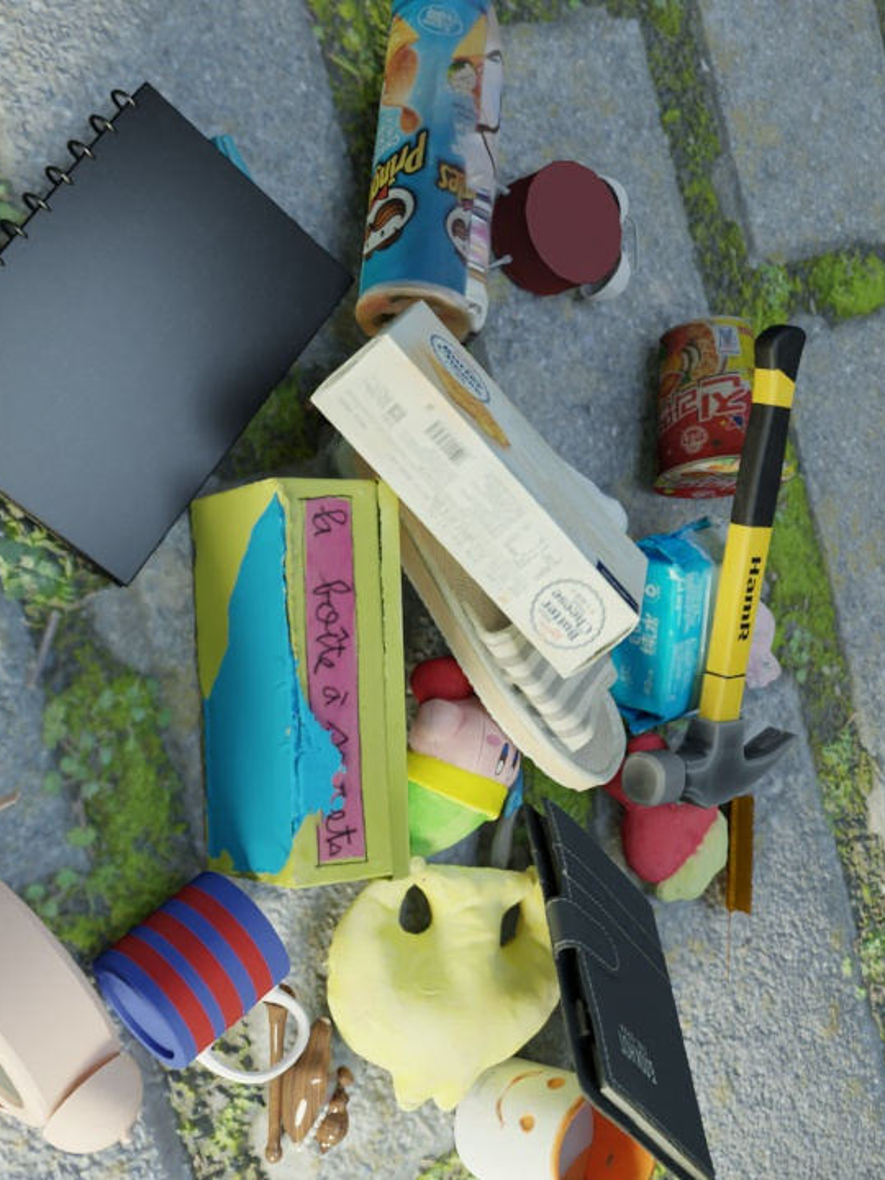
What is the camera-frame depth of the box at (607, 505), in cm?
96.9
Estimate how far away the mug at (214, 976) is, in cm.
81.3
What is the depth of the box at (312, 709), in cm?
83.9
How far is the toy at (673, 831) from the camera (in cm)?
104.7
